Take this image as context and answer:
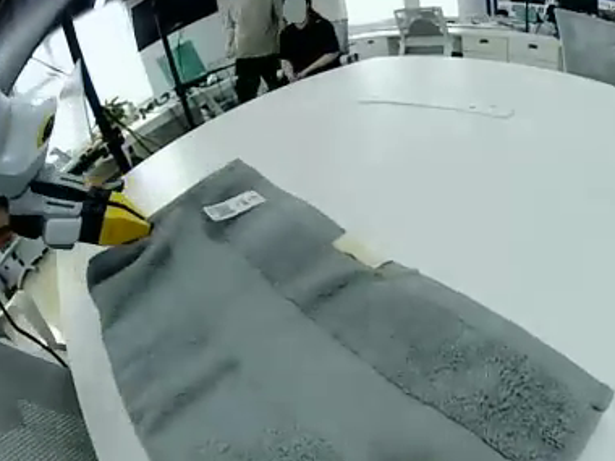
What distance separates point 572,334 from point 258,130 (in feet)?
1.906

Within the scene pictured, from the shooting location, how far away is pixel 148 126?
1912mm

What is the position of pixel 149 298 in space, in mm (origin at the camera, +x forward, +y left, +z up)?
(228, 117, -41)

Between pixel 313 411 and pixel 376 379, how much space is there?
0.031 metres

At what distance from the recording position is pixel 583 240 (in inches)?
7.20

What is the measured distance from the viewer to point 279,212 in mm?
253

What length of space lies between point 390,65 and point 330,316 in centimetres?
99.1

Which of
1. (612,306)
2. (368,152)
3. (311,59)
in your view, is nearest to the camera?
(612,306)

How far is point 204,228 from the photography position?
0.870 ft

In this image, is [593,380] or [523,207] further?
[523,207]

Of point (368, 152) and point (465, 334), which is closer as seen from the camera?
point (465, 334)

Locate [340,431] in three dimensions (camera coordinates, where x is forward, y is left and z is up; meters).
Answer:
(0.118, -0.010, -0.078)

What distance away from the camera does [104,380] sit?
0.215m

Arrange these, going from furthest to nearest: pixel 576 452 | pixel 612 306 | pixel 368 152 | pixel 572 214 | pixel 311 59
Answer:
pixel 311 59 > pixel 368 152 > pixel 572 214 > pixel 612 306 > pixel 576 452

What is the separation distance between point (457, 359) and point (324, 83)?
883mm

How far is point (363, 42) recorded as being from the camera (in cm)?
292.5

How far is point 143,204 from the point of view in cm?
50.1

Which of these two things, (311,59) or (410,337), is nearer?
(410,337)

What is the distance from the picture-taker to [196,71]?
66.73 inches

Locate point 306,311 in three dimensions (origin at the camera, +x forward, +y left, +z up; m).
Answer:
(0.183, 0.001, -0.044)

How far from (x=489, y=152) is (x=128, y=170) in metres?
0.925

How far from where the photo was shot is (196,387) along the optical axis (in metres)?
0.159

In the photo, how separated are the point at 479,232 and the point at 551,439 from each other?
0.518 ft
